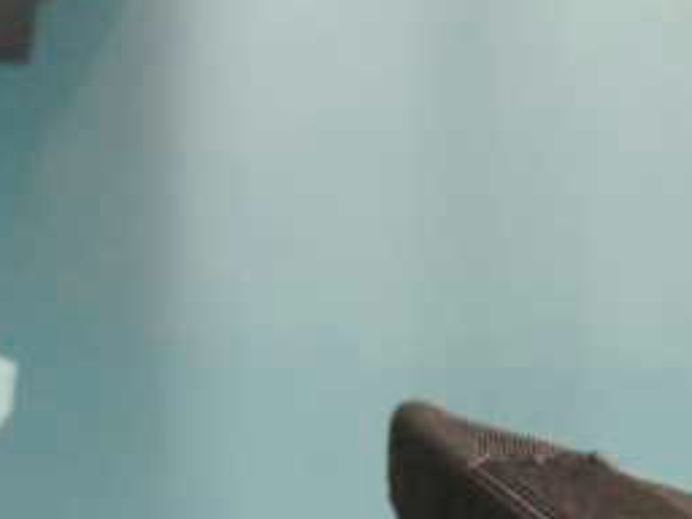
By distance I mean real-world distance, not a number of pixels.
distance from the spot at pixel (163, 233) to the spot at pixel (152, 268) is roughly 0.6cm
distance from the spot at pixel (569, 120) to the spot at pixel (317, 228) is roughly 4.8cm
distance from the spot at pixel (541, 428) to the spot at pixel (436, 60) is roughly 6.3cm
The range from the camera to the spot at pixel (360, 404) is 26.5cm.
